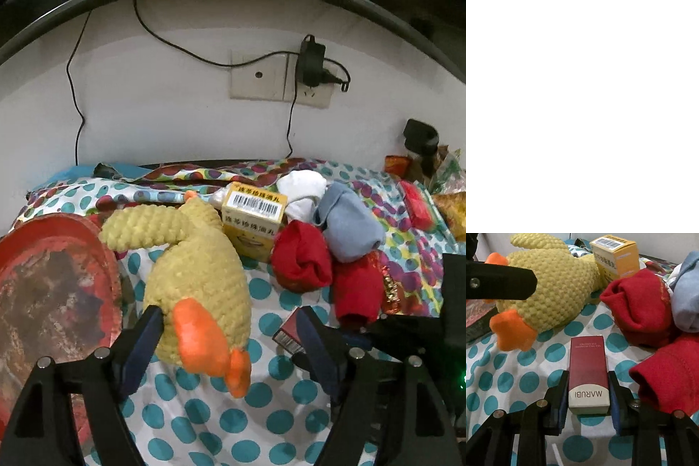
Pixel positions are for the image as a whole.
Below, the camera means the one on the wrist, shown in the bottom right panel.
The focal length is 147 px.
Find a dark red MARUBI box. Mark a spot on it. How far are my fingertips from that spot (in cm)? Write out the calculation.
Where the fingertips would meet: at (589, 378), depth ≈ 12.9 cm
Dark red MARUBI box: at (587, 367), depth ≈ 10.9 cm
Forward = object depth - fingertip depth = 10.9 - 12.9 = -2.0 cm
Right of the fingertips ≈ -0.1 cm
Down from the fingertips ≈ -1.5 cm
Total distance = √(forward² + right² + down²) = √((-2.0)² + (-0.1)² + (-1.5)²) = 2.5 cm
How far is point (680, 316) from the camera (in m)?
0.094
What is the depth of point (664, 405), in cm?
7.6
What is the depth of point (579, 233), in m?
0.389
